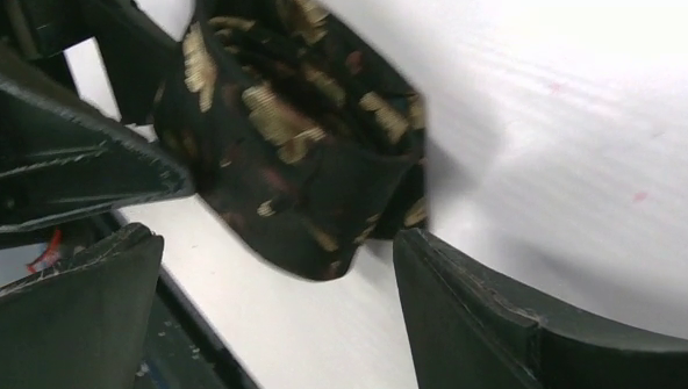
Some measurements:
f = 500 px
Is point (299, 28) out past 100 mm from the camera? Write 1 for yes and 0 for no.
1
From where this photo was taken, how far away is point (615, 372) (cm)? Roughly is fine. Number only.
6
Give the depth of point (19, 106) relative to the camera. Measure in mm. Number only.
176
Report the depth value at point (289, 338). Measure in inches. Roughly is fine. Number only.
10
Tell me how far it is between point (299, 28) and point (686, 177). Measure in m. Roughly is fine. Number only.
0.15
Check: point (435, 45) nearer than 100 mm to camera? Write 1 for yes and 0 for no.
0
